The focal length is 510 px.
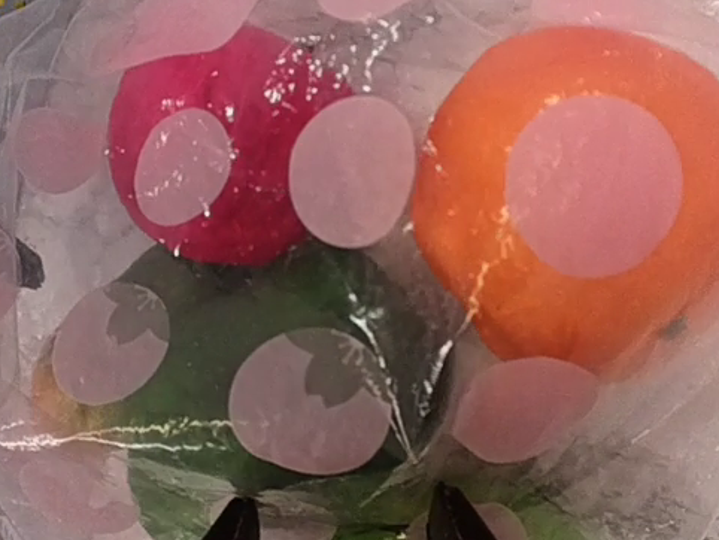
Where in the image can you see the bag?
(351, 173)

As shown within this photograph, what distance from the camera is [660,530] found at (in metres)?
0.125

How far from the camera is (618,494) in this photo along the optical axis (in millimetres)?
132

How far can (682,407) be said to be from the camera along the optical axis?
0.123 m

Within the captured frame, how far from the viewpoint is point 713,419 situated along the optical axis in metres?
0.119

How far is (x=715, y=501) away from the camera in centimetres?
11.7

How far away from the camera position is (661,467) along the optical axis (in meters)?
0.126
